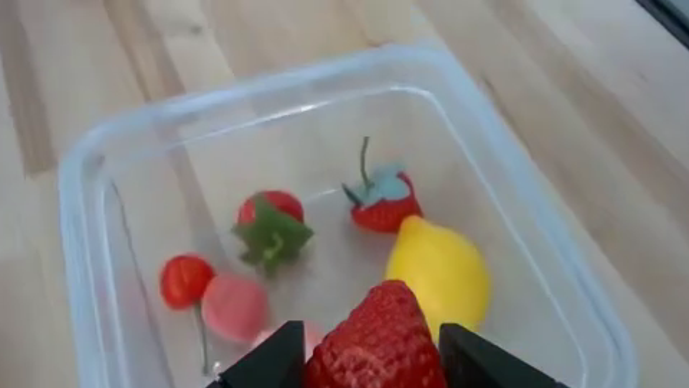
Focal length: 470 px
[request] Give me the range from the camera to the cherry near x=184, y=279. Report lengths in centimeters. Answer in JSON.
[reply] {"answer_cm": 20.6}
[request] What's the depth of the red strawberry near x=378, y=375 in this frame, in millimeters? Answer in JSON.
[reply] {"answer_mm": 90}
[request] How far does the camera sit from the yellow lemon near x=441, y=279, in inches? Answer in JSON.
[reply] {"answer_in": 7.4}
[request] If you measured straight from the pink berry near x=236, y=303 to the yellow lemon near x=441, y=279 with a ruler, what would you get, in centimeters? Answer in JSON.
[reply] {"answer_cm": 8.5}
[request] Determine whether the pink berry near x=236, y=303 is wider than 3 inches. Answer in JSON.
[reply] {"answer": false}
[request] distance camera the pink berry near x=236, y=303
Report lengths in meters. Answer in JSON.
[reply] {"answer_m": 0.196}
